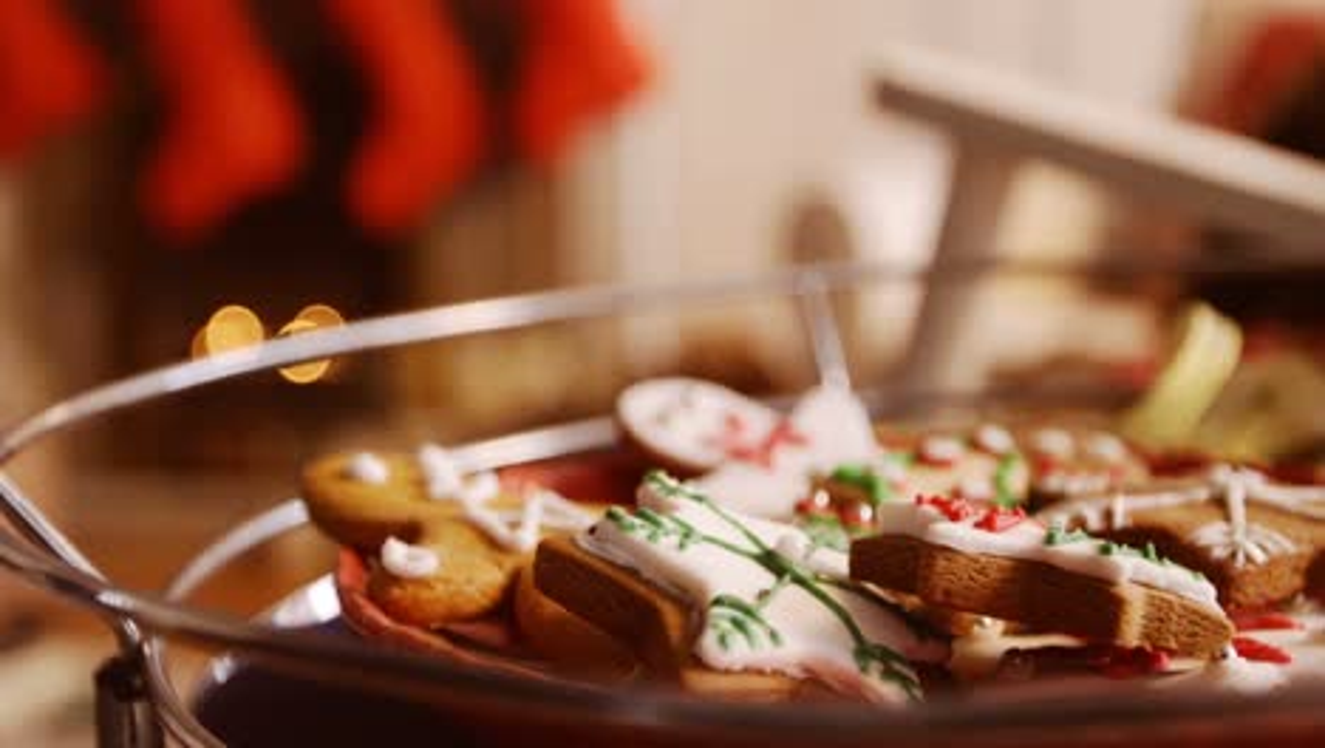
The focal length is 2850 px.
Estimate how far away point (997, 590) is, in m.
0.503
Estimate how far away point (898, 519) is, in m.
0.511
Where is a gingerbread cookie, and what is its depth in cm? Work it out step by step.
Pixel: (731, 599)
Endpoints: (545, 542), (941, 661)
Apparent size = √((941 - 545)² + (661 - 542)²) = 413 px
Actual size ≈ 7.5 cm
Depth = focal length × actual size / apparent size = 2850 × 7.5 / 413 = 51.8 cm
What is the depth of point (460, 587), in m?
0.557
